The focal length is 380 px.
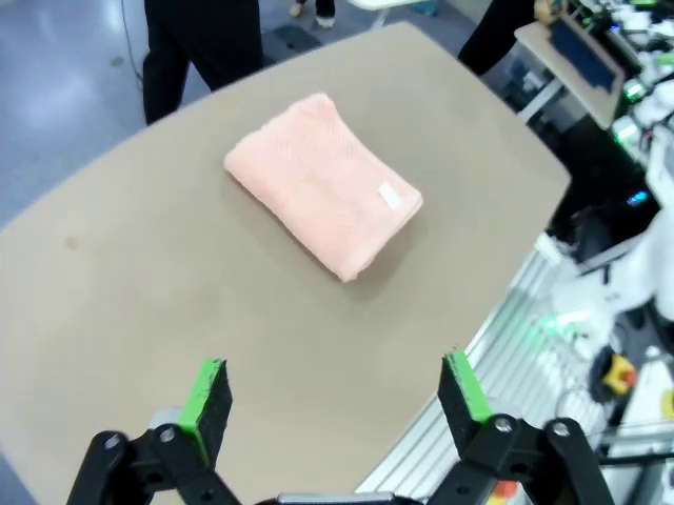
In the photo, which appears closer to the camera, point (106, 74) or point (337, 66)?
point (337, 66)

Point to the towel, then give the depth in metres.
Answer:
(321, 184), 0.520 metres

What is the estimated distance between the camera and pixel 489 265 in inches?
25.06

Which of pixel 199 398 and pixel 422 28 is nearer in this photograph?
pixel 199 398

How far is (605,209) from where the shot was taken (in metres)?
2.203

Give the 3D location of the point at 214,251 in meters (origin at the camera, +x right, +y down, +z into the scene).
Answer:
(-0.164, -0.009, 0.499)

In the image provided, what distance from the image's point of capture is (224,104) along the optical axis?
59.7cm

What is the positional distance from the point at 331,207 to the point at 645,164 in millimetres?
1765

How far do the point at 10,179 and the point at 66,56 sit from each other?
829mm

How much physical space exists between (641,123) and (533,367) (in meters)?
1.382

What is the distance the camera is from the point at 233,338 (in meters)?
0.465

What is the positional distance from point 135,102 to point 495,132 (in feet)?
5.172

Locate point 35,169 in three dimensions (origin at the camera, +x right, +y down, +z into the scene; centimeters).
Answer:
(-131.2, -38.8, 126.9)

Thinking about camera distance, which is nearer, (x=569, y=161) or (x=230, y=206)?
(x=230, y=206)

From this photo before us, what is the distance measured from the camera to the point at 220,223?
0.517 metres

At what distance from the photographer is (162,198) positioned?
1.653ft

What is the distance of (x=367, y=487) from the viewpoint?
0.574 m

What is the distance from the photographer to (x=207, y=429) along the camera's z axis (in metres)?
0.110
